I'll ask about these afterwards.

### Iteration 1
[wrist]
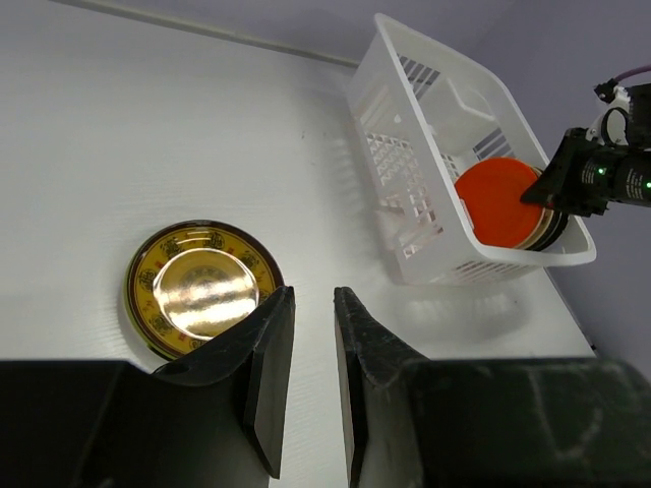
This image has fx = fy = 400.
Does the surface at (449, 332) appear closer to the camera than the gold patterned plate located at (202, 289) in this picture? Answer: no
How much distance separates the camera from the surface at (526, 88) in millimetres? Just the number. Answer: 818
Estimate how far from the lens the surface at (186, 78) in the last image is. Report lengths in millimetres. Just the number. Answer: 533
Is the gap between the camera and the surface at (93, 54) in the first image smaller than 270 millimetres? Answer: no

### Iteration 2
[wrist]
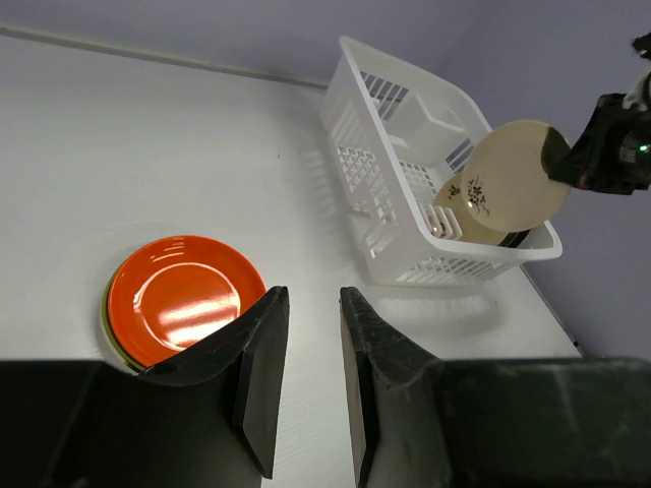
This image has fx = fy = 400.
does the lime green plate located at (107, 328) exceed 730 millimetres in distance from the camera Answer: no
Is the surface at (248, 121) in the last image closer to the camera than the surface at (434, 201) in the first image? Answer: no
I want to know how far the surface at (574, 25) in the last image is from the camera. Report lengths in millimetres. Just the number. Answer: 721
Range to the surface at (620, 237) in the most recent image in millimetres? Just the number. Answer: 711
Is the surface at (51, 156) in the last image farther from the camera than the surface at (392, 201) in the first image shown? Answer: no
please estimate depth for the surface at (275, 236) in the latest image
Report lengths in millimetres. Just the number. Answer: 525
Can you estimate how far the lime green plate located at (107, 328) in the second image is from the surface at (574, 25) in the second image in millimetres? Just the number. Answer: 887
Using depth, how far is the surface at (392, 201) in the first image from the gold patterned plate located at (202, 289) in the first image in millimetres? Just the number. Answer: 339
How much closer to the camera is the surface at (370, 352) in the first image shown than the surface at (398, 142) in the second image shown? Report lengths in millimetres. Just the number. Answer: 669
